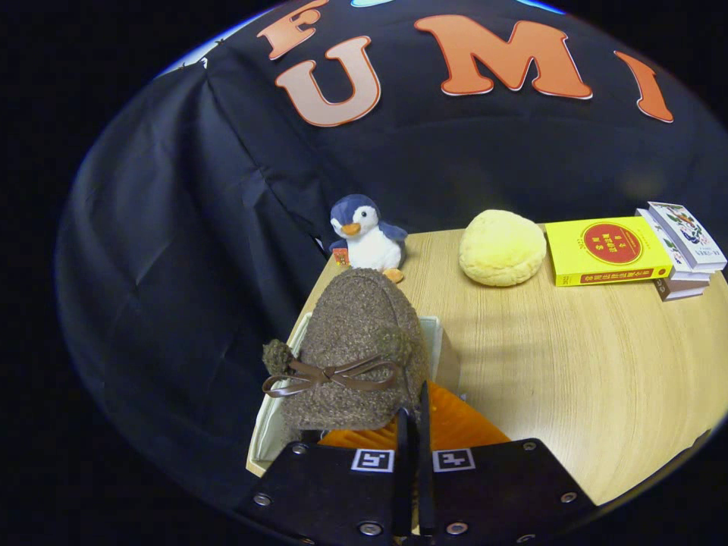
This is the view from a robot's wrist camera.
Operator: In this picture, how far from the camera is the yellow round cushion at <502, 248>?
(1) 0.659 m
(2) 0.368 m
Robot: 2
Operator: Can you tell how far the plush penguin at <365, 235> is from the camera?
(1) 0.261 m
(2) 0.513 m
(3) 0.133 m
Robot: 2
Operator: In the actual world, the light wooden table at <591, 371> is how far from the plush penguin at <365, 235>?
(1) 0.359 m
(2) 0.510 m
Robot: 2
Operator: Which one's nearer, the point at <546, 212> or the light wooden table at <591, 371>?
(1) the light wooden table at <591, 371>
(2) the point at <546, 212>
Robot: 1
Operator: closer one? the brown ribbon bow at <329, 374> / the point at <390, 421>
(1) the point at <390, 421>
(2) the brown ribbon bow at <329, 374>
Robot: 1
